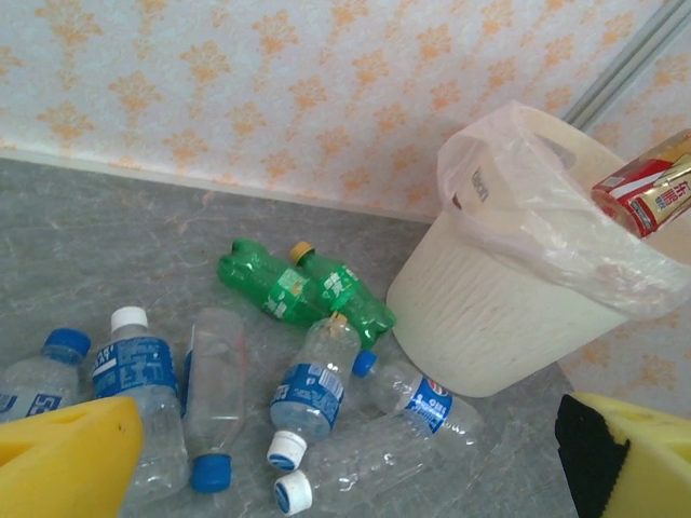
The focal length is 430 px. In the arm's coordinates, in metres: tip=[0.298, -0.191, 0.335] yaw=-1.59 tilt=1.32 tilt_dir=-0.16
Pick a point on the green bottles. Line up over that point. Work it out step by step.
Green bottles: pixel (302, 286)
Spot straight below the gripper: below the image
Error right in the image ~ 0.077 m
Error up in the image ~ 0.291 m
Image right, in the arm's axes = (cos(yaw), sin(yaw)) = (cos(-1.59), sin(-1.59)) = (-0.019, -1.000)
Image up, in the arm's axes = (-sin(yaw), cos(yaw)) = (1.000, -0.019)
Move = error right * image right + error up * image up = 0.077 * (-0.019, -1.000) + 0.291 * (1.000, -0.019) = (0.290, -0.083) m
Target = tip + move = (0.298, -0.191) + (0.290, -0.083) = (0.588, -0.274) m
Length of the move = sqrt(0.290**2 + (-0.083)**2) = 0.302 m
Lined up before moving (within 0.02 m)? 0.302 >= 0.02, so no
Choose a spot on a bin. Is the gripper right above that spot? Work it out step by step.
Bin: pixel (487, 324)
Spot straight below the gripper: below the image
Error right in the image ~ 0.270 m
Error up in the image ~ 0.253 m
Image right, in the arm's axes = (cos(yaw), sin(yaw)) = (cos(-1.59), sin(-1.59)) = (-0.019, -1.000)
Image up, in the arm's axes = (-sin(yaw), cos(yaw)) = (1.000, -0.019)
Move = error right * image right + error up * image up = 0.270 * (-0.019, -1.000) + 0.253 * (1.000, -0.019) = (0.248, -0.275) m
Target = tip + move = (0.298, -0.191) + (0.248, -0.275) = (0.546, -0.466) m
Length of the move = sqrt(0.248**2 + (-0.275)**2) = 0.370 m
Lined up (within 0.02 m)? 0.370 >= 0.02, so no
